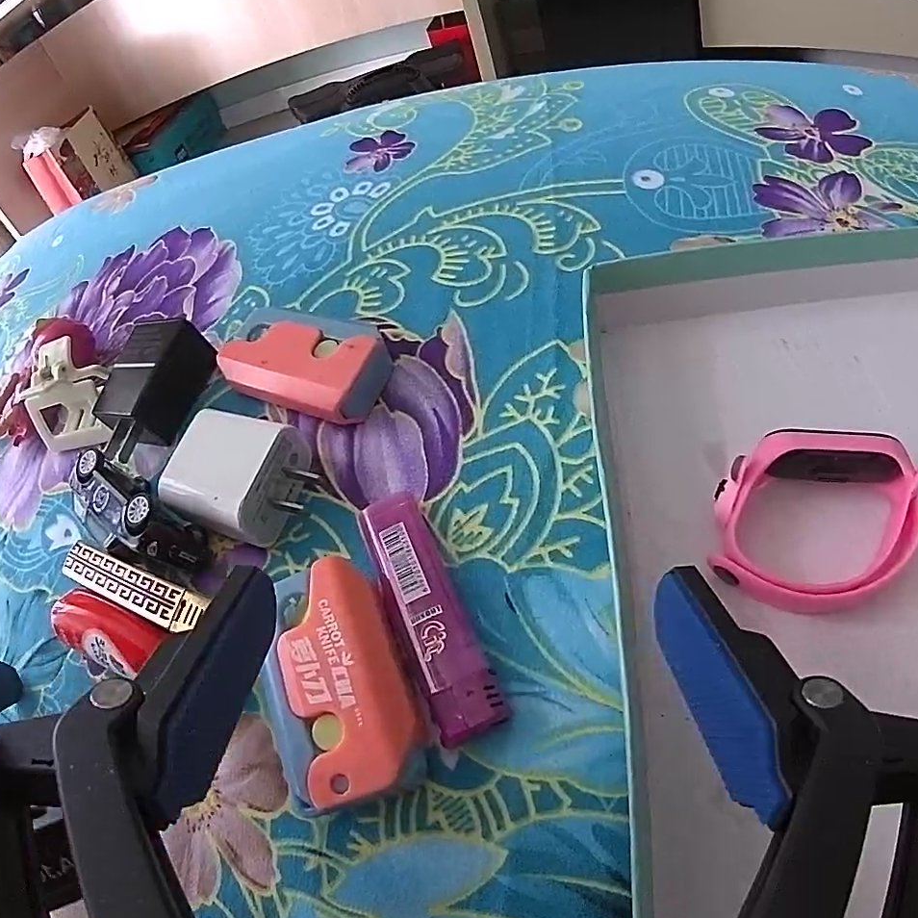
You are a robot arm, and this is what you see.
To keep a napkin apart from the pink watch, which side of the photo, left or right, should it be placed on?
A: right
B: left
B
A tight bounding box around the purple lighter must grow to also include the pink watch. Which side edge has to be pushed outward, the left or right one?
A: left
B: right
B
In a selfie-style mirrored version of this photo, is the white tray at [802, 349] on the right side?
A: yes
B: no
B
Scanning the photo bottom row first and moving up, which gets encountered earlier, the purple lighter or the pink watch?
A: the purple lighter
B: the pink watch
A
